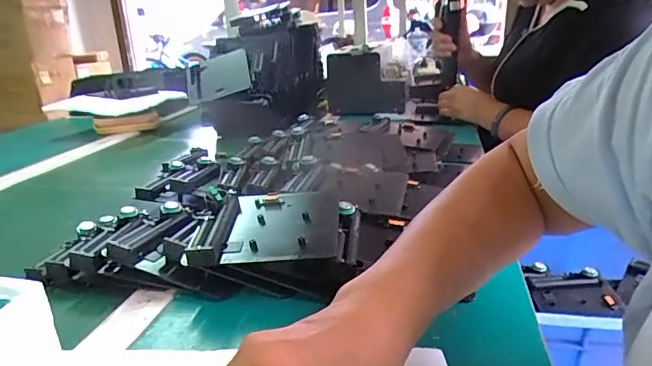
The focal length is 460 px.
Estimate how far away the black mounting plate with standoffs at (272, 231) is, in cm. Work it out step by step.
Endpoints: (230, 233), (338, 226)
True span ≈ 10.3 cm
Span in the image = √((338 − 230)² + (233 − 226)²) = 108 px
Distance = focal length × true span ÷ span in the image = 460 × 10.3 ÷ 108 = 43.9 cm
